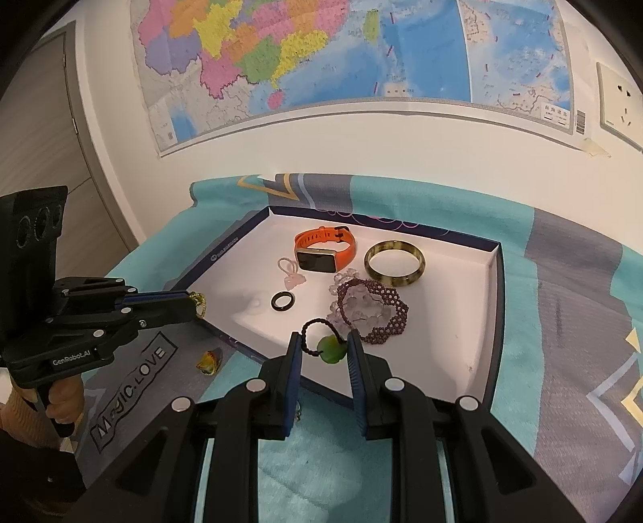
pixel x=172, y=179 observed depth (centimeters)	61
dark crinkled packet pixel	Can't see any dark crinkled packet
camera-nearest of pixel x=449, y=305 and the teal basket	No teal basket in this image
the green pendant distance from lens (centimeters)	12
